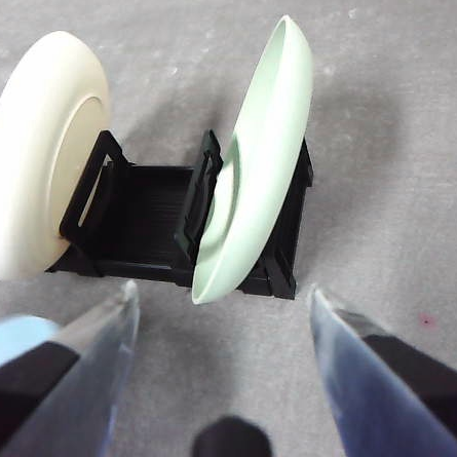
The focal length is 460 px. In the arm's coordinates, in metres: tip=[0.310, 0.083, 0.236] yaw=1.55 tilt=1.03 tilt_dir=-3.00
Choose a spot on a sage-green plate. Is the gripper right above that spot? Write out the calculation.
Sage-green plate: pixel (263, 160)
Spot straight below the gripper: (307, 441)
Gap right in the picture ≈ 0.007 m (measured in the arm's xy plane; from this camera angle, the point appears left of the landing spot)
Gap up in the picture ≈ 0.095 m
Picture right, in the arm's axes = (cos(yaw), sin(yaw)) = (cos(1.55), sin(1.55)) = (0.021, 1.000)
Picture up, in the arm's axes = (-sin(yaw), cos(yaw)) = (-1.000, 0.021)
Move = gap right × picture right + gap up × picture up = 0.007 × (0.021, 1.000) + 0.095 × (-1.000, 0.021) = (-0.095, 0.009) m
New position = tip + move = (0.310, 0.083) + (-0.095, 0.009) = (0.215, 0.092) m
Length of the move = √((-0.095)² + 0.009²) = 0.095 m
Lined up (within 0.02 m)? 0.095 ≥ 0.02, so no
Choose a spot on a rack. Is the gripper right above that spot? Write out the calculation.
Rack: pixel (136, 222)
Spot straight below the gripper: (307, 441)
Gap right in the picture ≈ -0.141 m
Gap up in the picture ≈ 0.190 m
Picture right, in the arm's axes = (cos(yaw), sin(yaw)) = (cos(1.55), sin(1.55)) = (0.021, 1.000)
Picture up, in the arm's axes = (-sin(yaw), cos(yaw)) = (-1.000, 0.021)
Move = gap right × picture right + gap up × picture up = -0.141 × (0.021, 1.000) + 0.190 × (-1.000, 0.021) = (-0.193, -0.137) m
New position = tip + move = (0.310, 0.083) + (-0.193, -0.137) = (0.117, -0.054) m
Length of the move = √((-0.193)² + (-0.137)²) = 0.237 m
Lined up (within 0.02 m)? 0.237 ≥ 0.02, so no
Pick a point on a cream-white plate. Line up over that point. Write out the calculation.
Cream-white plate: pixel (43, 160)
Spot straight below the gripper: (307, 441)
Gap right in the picture ≈ -0.138 m
Gap up in the picture ≈ 0.142 m
Picture right, in the arm's axes = (cos(yaw), sin(yaw)) = (cos(1.55), sin(1.55)) = (0.021, 1.000)
Picture up, in the arm's axes = (-sin(yaw), cos(yaw)) = (-1.000, 0.021)
Move = gap right × picture right + gap up × picture up = -0.138 × (0.021, 1.000) + 0.142 × (-1.000, 0.021) = (-0.145, -0.135) m
New position = tip + move = (0.310, 0.083) + (-0.145, -0.135) = (0.165, -0.052) m
Length of the move = √((-0.145)² + (-0.135)²) = 0.198 m
Already lined up (within 0.02 m)? 0.198 ≥ 0.02, so no
